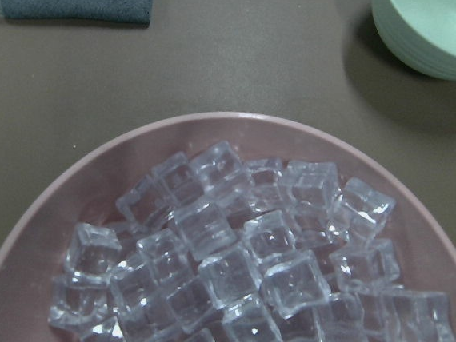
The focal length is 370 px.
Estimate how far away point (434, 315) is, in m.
0.16
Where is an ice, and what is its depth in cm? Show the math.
Location: (229, 274)
Edge pixels: (206, 286), (253, 264)
Apparent size = sqrt((253 - 206)^2 + (286 - 264)^2) = 52 px
Actual size ≈ 2.5 cm
Distance = focal length * actual size / apparent size = 370 * 2.5 / 52 = 17.8 cm
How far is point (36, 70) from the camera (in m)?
0.28
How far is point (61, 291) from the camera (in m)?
0.18
